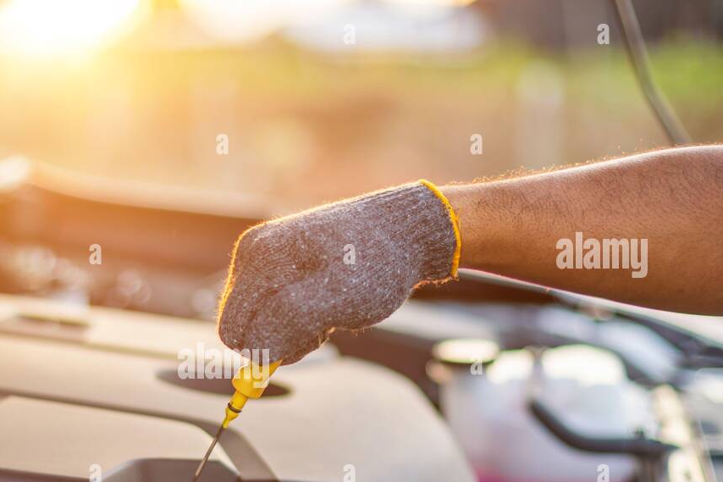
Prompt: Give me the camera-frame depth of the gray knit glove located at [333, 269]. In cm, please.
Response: about 90 cm

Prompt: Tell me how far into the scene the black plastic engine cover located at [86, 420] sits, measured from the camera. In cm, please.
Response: about 102 cm

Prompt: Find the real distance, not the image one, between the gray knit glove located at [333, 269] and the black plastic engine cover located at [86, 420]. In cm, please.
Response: about 20 cm

